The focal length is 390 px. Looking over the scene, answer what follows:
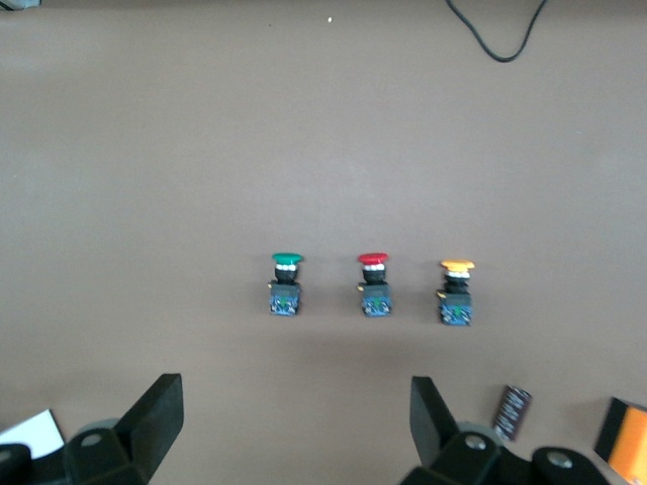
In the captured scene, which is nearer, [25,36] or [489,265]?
[489,265]

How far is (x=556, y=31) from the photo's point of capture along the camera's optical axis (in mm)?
487

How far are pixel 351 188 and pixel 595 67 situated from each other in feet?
1.116

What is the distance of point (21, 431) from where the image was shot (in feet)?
1.635

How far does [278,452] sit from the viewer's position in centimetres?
53.1

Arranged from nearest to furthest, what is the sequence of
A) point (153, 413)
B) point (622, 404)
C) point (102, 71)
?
point (153, 413) → point (622, 404) → point (102, 71)

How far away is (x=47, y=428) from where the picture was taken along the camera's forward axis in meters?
0.533

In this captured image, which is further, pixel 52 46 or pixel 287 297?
pixel 52 46

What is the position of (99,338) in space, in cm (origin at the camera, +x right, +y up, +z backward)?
(-31.7, -13.3, -54.4)

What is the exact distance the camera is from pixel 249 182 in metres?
0.521

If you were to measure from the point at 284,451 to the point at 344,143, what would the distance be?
1.383 ft

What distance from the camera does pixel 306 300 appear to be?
1.713 ft

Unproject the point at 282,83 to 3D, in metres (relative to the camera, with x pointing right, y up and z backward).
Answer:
(-0.057, 0.212, -0.513)

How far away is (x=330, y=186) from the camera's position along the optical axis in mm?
514

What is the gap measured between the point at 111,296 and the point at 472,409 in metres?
0.512

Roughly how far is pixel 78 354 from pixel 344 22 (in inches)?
22.86

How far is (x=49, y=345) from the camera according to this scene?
0.549m

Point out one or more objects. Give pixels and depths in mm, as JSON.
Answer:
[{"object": "orange box", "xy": [626, 455], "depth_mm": 452}]
